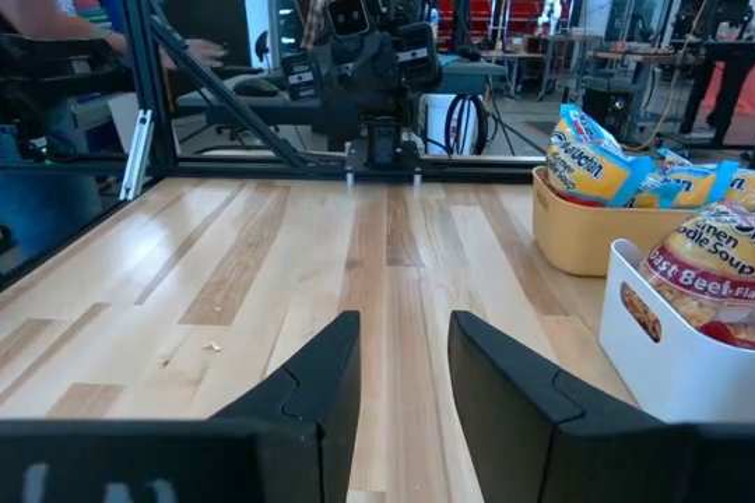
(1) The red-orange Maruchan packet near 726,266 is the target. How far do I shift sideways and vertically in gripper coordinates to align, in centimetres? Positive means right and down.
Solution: (+21.1, +4.7)
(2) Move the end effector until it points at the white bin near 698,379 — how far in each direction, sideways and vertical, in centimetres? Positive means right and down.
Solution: (+17.9, +9.9)
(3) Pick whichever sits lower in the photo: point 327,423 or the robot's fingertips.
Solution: point 327,423
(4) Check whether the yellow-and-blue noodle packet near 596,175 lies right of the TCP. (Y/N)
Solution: Y
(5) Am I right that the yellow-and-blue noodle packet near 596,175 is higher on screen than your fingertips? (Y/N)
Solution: Y
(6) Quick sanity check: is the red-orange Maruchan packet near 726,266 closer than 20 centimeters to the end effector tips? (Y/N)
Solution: N
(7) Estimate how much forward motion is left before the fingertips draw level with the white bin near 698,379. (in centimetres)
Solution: 11.7
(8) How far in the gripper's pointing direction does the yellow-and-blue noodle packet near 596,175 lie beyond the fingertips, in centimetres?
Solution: 31.7
